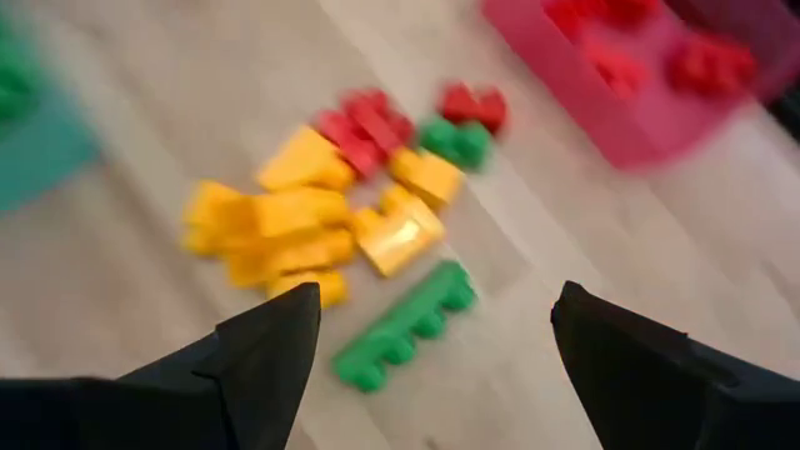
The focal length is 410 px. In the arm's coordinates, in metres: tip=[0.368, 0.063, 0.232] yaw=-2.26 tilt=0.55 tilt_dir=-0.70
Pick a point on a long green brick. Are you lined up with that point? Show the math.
Long green brick: pixel (400, 328)
Where the gripper would land: (413, 301)
Gap right in the picture ≈ -0.010 m
Gap up in the picture ≈ -0.021 m
Picture right, in the arm's axes = (cos(yaw), sin(yaw)) = (cos(-2.26), sin(-2.26)) = (-0.636, -0.772)
Picture up, in the arm's axes = (-sin(yaw), cos(yaw)) = (0.772, -0.636)
Move = gap right * picture right + gap up * picture up = -0.010 * (-0.636, -0.772) + (-0.021) * (0.772, -0.636) = (-0.010, 0.021) m
New position = tip + move = (0.368, 0.063) + (-0.010, 0.021) = (0.358, 0.084) m
Distance to move = sqrt((-0.010)^2 + 0.021^2) = 0.023 m
Lined up (within 0.02 m)? 0.023 >= 0.02, so no
